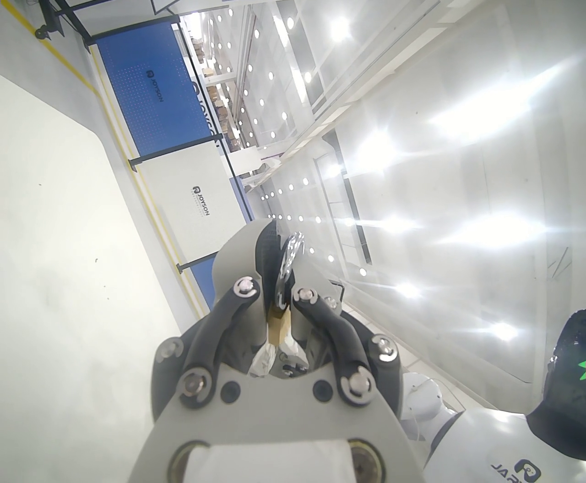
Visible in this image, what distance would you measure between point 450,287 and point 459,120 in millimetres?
3139

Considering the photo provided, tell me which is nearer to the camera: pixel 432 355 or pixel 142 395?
pixel 142 395

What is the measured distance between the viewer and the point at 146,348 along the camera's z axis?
403 mm

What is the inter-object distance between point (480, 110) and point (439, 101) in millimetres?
630

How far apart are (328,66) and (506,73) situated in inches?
123.00

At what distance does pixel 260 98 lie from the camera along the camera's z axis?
658.6cm

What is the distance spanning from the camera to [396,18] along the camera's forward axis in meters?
3.11

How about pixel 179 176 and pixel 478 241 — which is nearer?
pixel 179 176

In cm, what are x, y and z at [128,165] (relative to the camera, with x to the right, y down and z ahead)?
(-191.4, -92.6, 260.7)

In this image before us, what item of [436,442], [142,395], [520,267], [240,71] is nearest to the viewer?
[142,395]

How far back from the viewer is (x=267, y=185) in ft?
25.74

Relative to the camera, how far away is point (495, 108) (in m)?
2.88

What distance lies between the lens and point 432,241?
4365 mm

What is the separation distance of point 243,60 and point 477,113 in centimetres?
591.3

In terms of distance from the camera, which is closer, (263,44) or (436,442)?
(436,442)

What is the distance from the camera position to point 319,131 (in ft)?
18.71

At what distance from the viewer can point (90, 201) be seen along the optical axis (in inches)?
14.95

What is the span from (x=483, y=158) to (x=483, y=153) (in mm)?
63

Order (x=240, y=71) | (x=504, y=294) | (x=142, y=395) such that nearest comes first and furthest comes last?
(x=142, y=395), (x=504, y=294), (x=240, y=71)

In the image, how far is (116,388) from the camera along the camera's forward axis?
285 millimetres

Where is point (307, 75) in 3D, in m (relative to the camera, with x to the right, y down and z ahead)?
(0.542, -3.870, 4.962)

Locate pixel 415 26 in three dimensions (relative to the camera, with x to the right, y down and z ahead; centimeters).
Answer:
(194.7, -319.1, 296.2)

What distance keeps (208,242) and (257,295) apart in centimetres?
299.2
